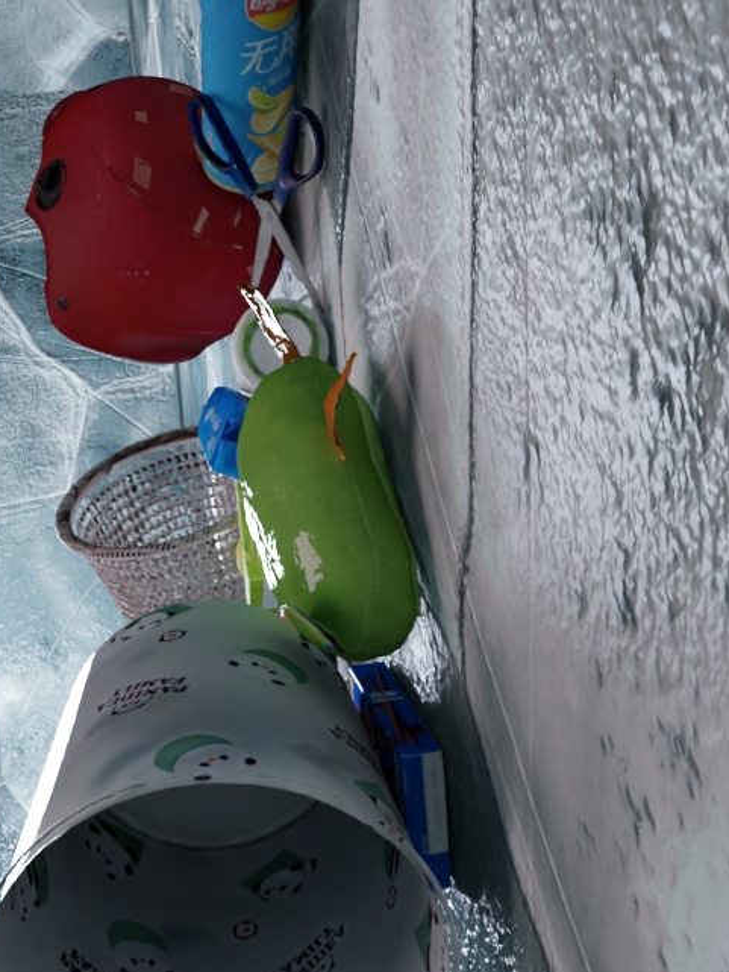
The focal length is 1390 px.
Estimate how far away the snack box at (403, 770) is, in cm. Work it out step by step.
Edges: (360, 663), (450, 885)
Real size ≈ 14.5 cm
Size in pixels = √((450 − 360)² + (885 − 663)²) = 240 px
Distance = focal length × real size / size in pixels = 1390 × 14.5 / 240 = 84.0 cm
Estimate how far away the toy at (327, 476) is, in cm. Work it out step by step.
Edges: (260, 292), (353, 662)
Real size ≈ 22.3 cm
Size in pixels = √((353 − 260)² + (662 − 292)²) = 382 px
Distance = focal length × real size / size in pixels = 1390 × 22.3 / 382 = 81.1 cm
